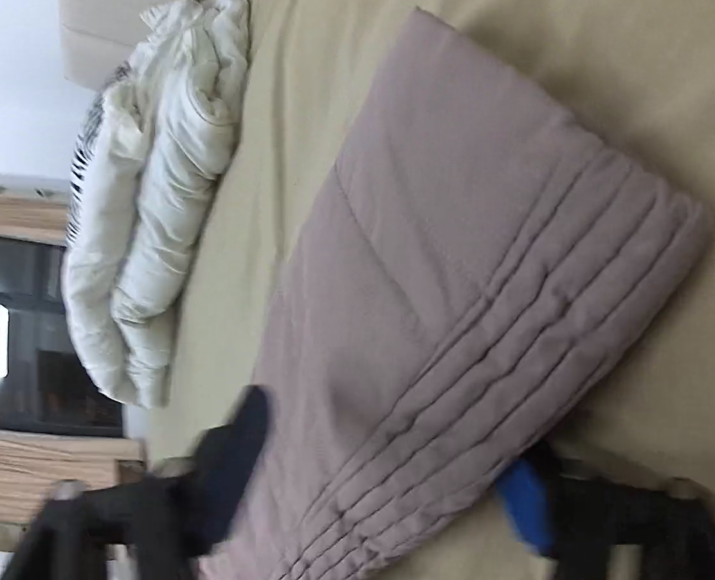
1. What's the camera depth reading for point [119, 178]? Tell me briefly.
Maybe 43.3cm.
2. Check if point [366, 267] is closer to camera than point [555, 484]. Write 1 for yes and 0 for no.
0
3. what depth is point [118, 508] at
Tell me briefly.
Depth: 6.3cm.
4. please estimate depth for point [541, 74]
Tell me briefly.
I'd estimate 9.1cm.
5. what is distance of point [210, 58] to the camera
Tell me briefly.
Maybe 41.1cm.
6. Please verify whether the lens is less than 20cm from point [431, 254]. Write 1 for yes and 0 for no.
1
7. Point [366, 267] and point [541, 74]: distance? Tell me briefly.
~8.0cm
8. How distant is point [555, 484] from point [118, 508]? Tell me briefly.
That's roughly 9.3cm.
